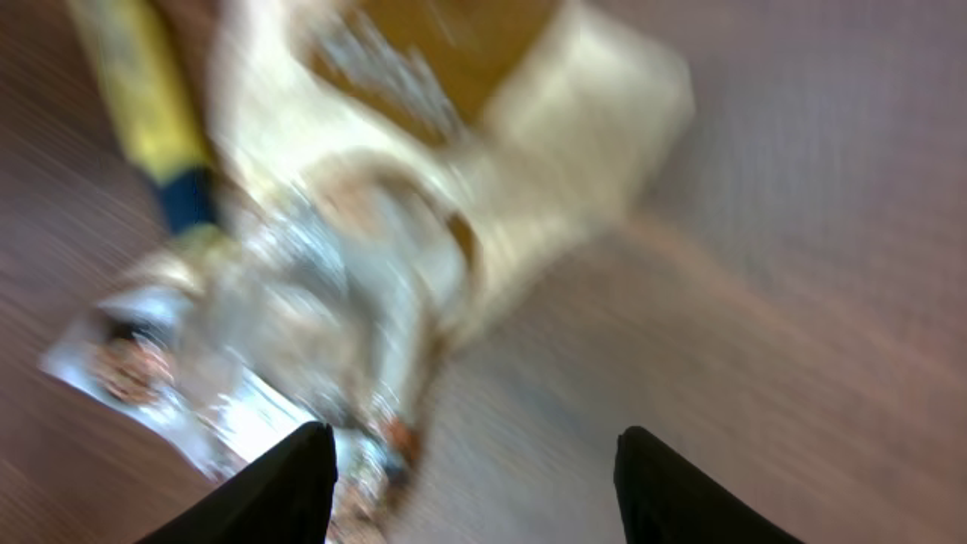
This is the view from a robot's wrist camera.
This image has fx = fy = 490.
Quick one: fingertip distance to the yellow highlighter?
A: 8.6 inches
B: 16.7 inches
A
